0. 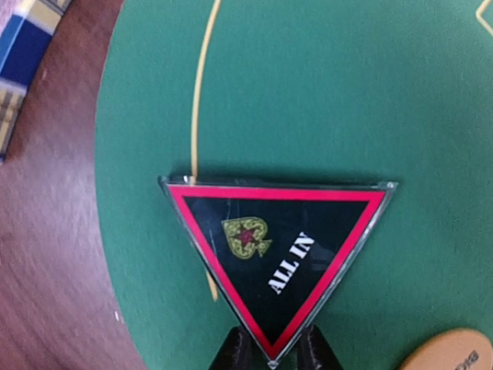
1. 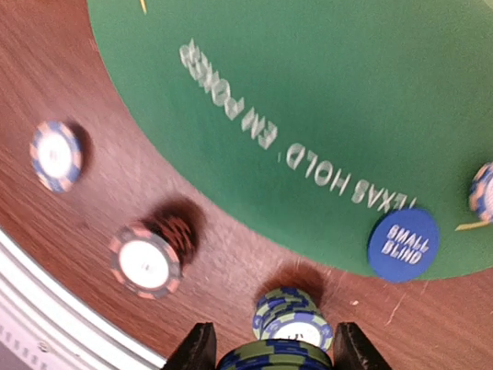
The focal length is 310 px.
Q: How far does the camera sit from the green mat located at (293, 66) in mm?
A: about 158 mm
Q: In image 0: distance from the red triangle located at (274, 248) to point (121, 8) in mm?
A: about 99 mm
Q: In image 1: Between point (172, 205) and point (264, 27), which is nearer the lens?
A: point (264, 27)
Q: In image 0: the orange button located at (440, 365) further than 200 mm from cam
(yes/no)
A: no
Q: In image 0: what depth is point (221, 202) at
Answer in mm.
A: about 87 mm
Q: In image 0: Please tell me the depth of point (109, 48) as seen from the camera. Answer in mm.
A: about 97 mm
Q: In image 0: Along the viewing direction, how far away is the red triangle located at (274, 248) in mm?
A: about 87 mm
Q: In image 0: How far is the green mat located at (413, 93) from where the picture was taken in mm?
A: about 89 mm
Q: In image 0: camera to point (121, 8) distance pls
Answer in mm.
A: about 96 mm
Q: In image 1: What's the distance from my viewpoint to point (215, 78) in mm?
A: about 163 mm
